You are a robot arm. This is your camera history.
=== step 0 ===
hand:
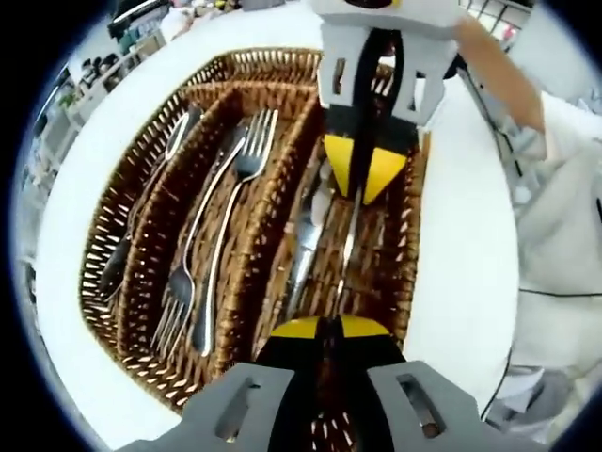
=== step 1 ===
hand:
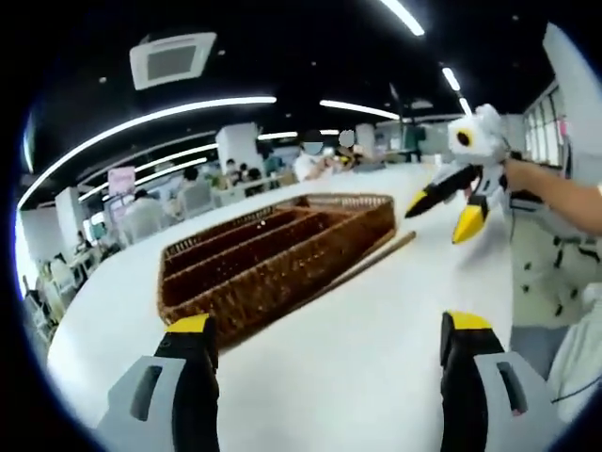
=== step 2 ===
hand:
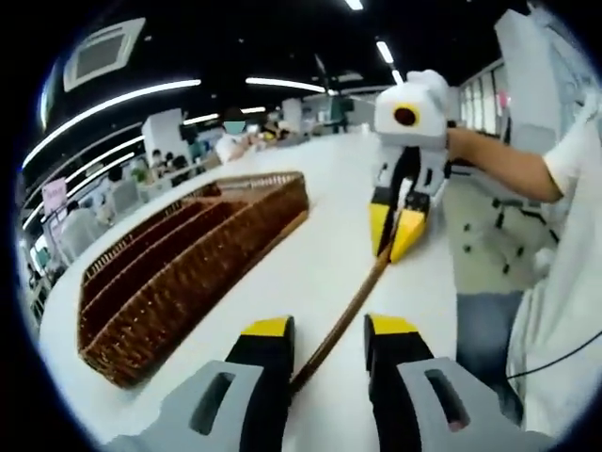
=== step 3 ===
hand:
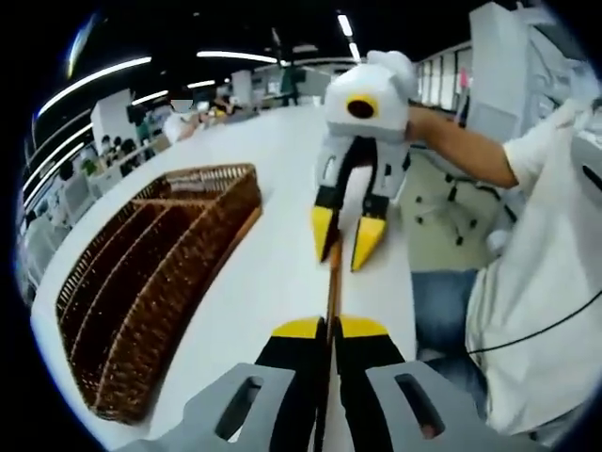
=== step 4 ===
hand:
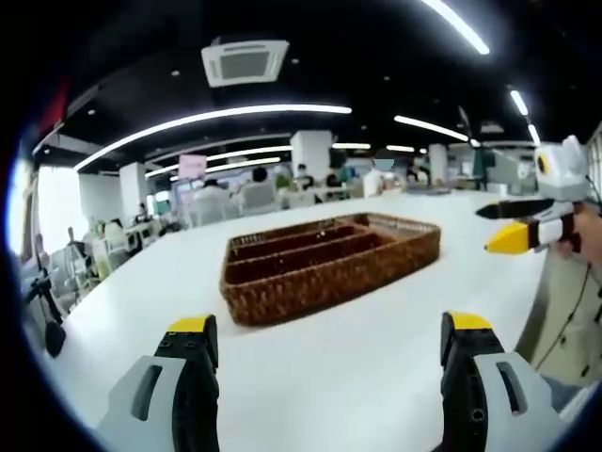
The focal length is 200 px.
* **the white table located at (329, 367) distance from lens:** 135 mm
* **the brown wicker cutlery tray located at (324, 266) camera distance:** 221 mm
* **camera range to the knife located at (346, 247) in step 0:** 137 mm
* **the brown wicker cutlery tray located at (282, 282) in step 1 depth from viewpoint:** 180 mm
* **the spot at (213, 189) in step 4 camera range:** 2057 mm
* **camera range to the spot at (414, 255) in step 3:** 1103 mm
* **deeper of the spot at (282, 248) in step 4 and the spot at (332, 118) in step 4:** the spot at (332, 118) in step 4
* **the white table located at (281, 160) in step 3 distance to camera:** 392 mm
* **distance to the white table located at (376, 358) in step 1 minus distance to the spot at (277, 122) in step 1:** -3934 mm
